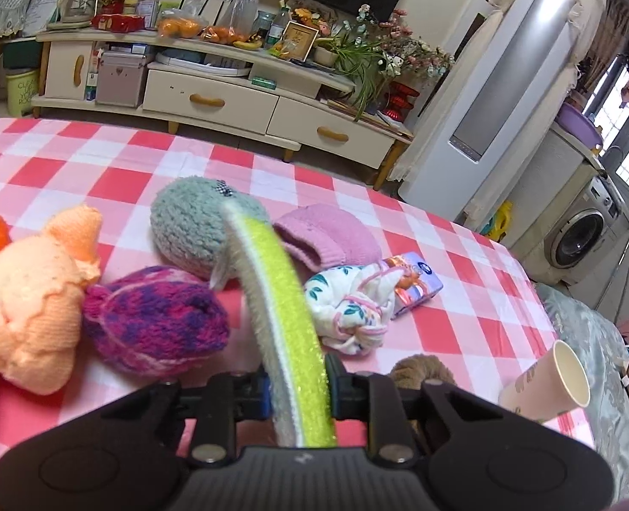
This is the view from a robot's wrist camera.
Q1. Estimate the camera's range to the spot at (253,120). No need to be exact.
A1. About 116 cm

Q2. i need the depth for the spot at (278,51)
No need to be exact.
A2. About 105 cm

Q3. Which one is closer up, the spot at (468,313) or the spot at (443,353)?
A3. The spot at (443,353)

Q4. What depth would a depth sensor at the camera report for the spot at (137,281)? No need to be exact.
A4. About 14 cm

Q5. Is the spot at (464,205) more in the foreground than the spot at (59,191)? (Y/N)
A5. N

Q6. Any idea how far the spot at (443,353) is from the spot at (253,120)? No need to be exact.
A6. About 114 cm

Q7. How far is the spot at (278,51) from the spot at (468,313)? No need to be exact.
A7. About 115 cm

